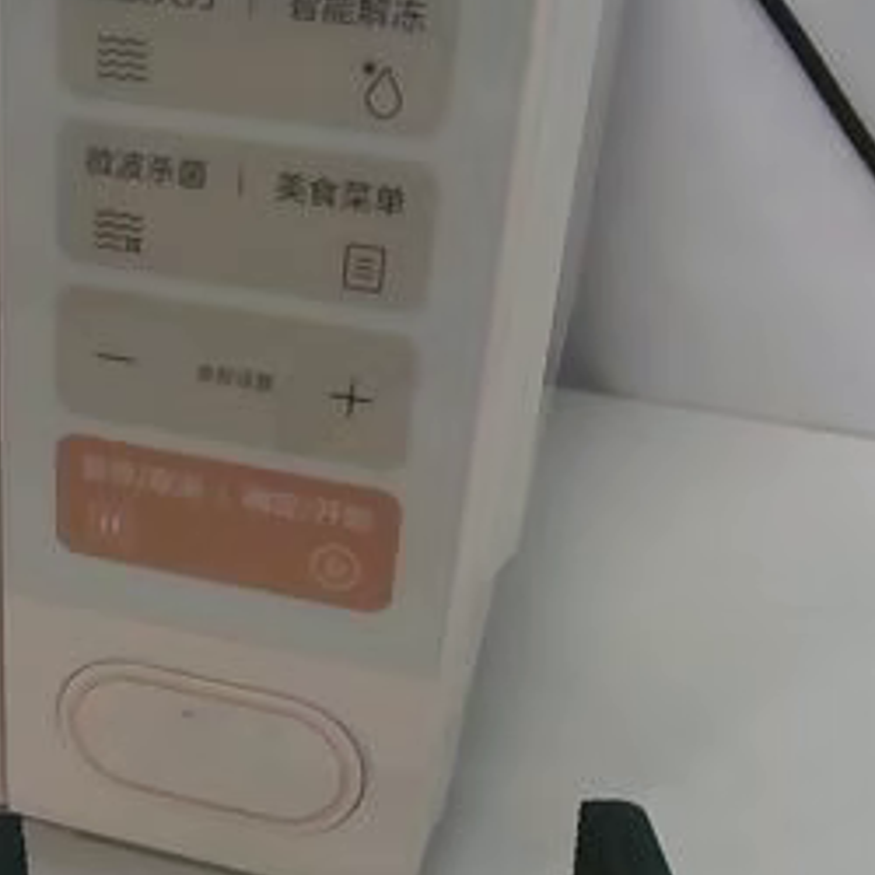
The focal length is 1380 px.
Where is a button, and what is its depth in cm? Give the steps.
Location: (155, 733)
Edge pixels: (60, 706), (363, 782)
Size in pixels = √((363 - 60)² + (782 - 706)²) = 312 px
Real size ≈ 5.8 cm
Depth = focal length × real size / size in pixels = 1380 × 5.8 / 312 = 25.7 cm
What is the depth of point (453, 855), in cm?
28.9
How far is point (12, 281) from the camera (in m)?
0.225
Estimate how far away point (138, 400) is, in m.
0.226
